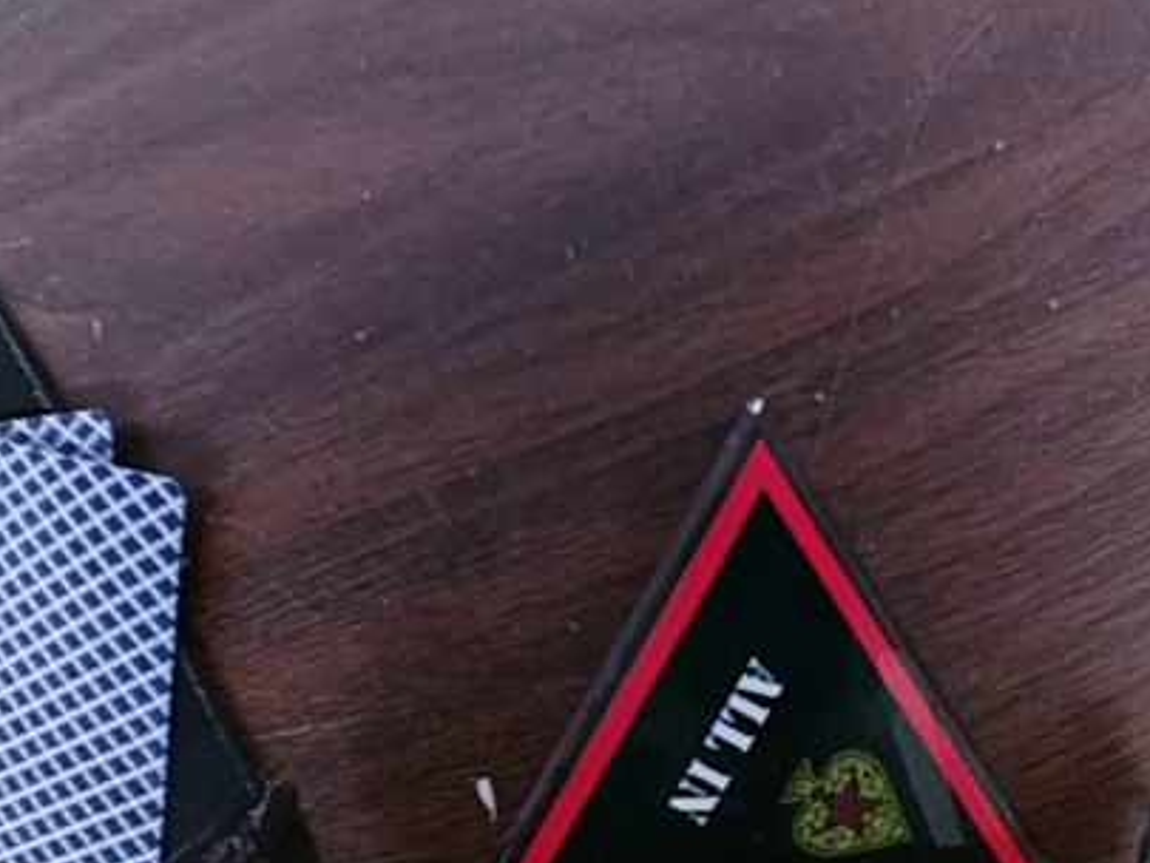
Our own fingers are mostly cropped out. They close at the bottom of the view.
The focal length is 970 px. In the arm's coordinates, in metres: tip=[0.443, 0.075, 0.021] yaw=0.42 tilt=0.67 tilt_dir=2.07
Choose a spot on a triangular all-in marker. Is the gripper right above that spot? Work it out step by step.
Triangular all-in marker: pixel (759, 719)
Going straight down, the gripper lands at: (730, 857)
Offset right in the picture: about 0.003 m
Offset up in the picture: about 0.015 m
Picture right, in the arm's axes = (cos(yaw), sin(yaw)) = (cos(0.42), sin(0.42)) = (0.913, 0.408)
Picture up, in the arm's axes = (-sin(yaw), cos(yaw)) = (-0.408, 0.913)
Move = offset right * picture right + offset up * picture up = 0.003 * (0.913, 0.408) + 0.015 * (-0.408, 0.913) = (-0.003, 0.015) m
New position = tip + move = (0.443, 0.075) + (-0.003, 0.015) = (0.440, 0.090) m
Length of the move = sqrt((-0.003)^2 + 0.015^2) = 0.015 m
Lined up (within 0.02 m)? 0.015 < 0.02, so yes
